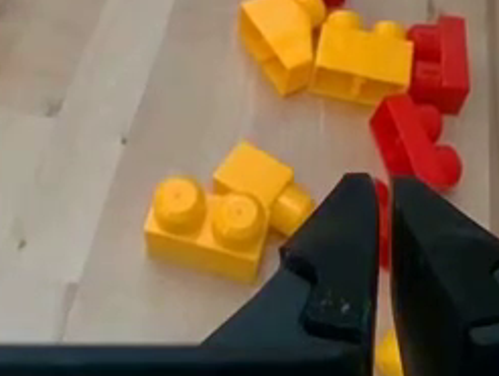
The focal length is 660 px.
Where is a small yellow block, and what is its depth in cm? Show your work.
Pixel: (205, 228)
Opposite edges: (150, 212), (261, 244)
Span in the image = √((261 - 150)² + (244 - 212)²) = 116 px
Actual span ≈ 6.1 cm
Depth = focal length · actual span / span in the image = 660 · 6.1 / 116 = 34.7 cm
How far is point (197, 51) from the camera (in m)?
0.459
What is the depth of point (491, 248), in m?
0.076
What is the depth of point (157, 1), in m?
0.479
